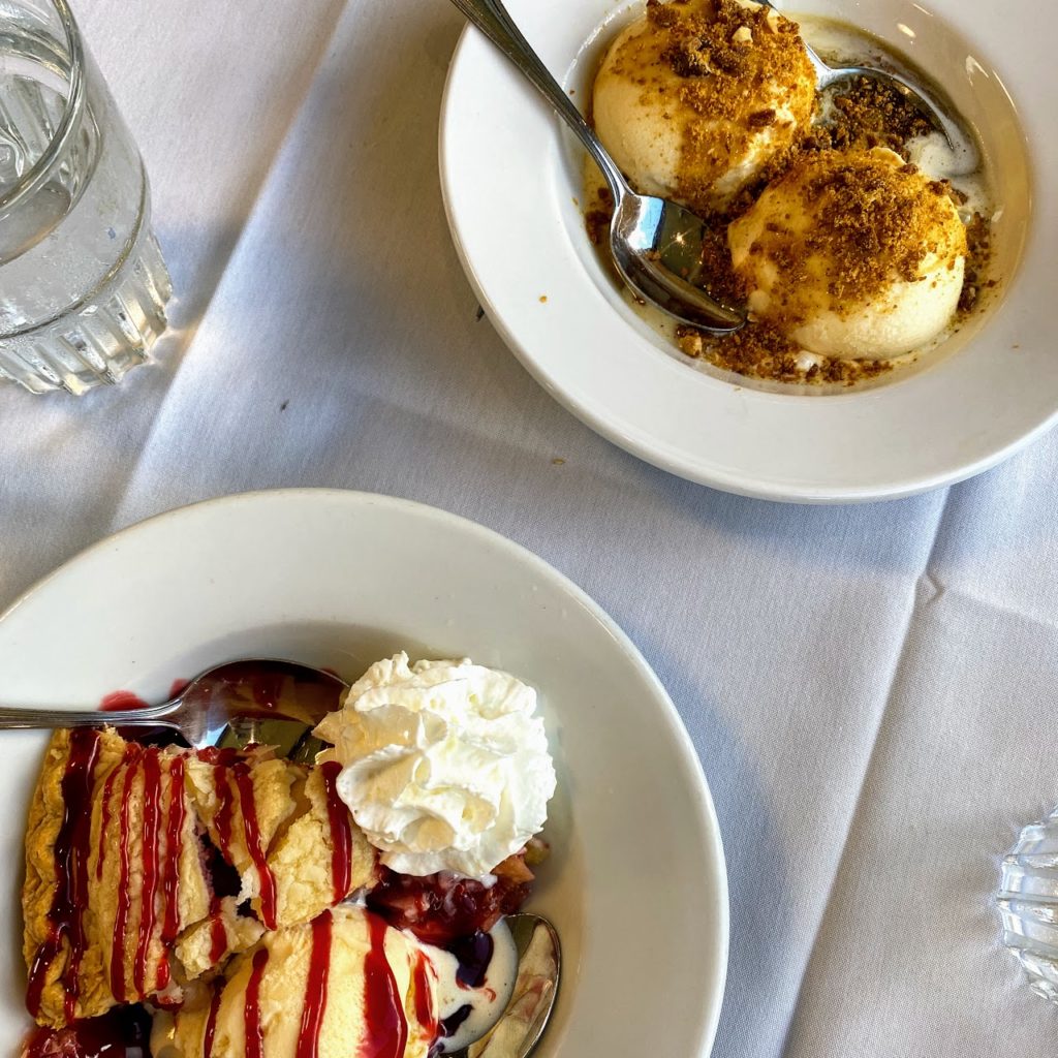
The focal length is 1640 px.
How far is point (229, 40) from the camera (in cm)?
61.5
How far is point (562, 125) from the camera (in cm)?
58.6
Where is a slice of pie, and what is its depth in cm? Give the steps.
Pixel: (172, 866)
Edges: (26, 920), (343, 805)
Span in the image = √((343 − 26)² + (920 − 805)²) = 337 px
Real span ≈ 10.5 cm
Distance from the camera = focal length × real span / span in the image = 1640 × 10.5 / 337 = 51.1 cm
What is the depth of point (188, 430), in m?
0.58
